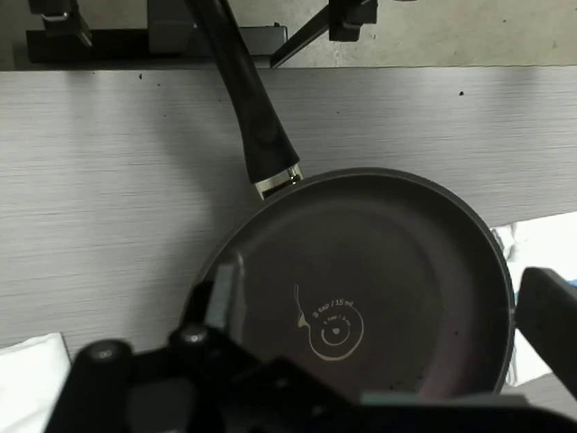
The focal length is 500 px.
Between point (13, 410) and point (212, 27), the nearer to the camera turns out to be point (212, 27).
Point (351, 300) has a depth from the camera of 19 inches.
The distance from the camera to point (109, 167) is 16 inches.
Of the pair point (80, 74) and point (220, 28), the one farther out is point (80, 74).
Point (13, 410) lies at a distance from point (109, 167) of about 9 inches.
